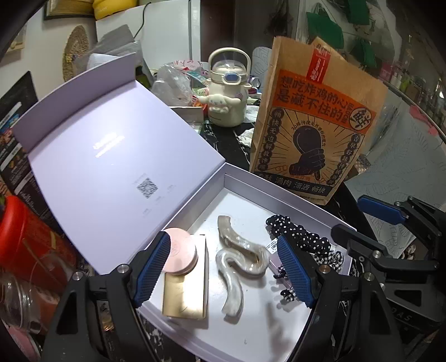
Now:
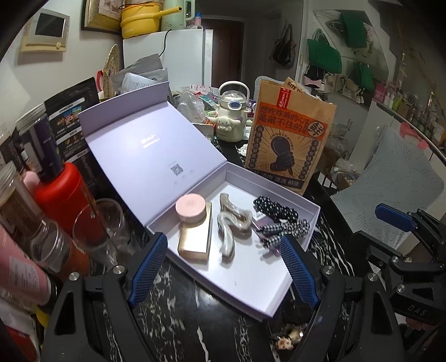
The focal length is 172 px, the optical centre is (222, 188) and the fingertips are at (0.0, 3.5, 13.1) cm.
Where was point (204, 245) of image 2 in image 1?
[200, 305]
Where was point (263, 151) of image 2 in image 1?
[281, 147]
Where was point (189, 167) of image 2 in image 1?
[167, 182]
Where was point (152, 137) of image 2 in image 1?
[110, 138]
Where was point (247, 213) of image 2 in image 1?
[260, 249]
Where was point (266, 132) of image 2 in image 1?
[287, 120]
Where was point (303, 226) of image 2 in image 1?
[336, 262]
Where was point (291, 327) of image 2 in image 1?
out of view
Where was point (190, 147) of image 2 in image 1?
[169, 146]
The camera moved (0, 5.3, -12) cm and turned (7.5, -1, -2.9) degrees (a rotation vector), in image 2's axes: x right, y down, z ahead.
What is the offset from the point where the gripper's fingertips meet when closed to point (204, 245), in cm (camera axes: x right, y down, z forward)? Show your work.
In image 1: (200, 305)
Lens distortion: too large to triangulate
Depth by eye ~ 24.5 cm
Right of the camera ~ -2.6 cm
Down from the camera ~ 8.5 cm
Offset = (right, down, depth) - fingertips = (-2.6, 8.5, 24.5) - (0.0, 3.5, 13.1) = (-2.6, 5.0, 11.4) cm
Between the fingers? no
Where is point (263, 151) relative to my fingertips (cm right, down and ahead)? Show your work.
In image 1: (281, 147)
Lens distortion: small
Corrected for the turn = (281, 147) rotated by (-7.5, 1, 2.9) degrees = (285, 173)
Shift in x = 285 - 263 = 22 px
Pixels from centre = 285 - 222 = 63 px
Depth = (focal length * move right - pixels from centre * move ahead) / shift = (172 * 0 - 63 * (-12)) / 22 = (0 - (-756)) / 22 = 756 / 22 = 34.4 cm
Right of the camera ~ 8.6 cm
Down from the camera ~ -7.7 cm
Offset = (right, down, depth) - fingertips = (8.6, -7.7, 34.4) - (0.0, 3.5, 13.1) = (8.6, -11.2, 21.3) cm
Between the fingers? no
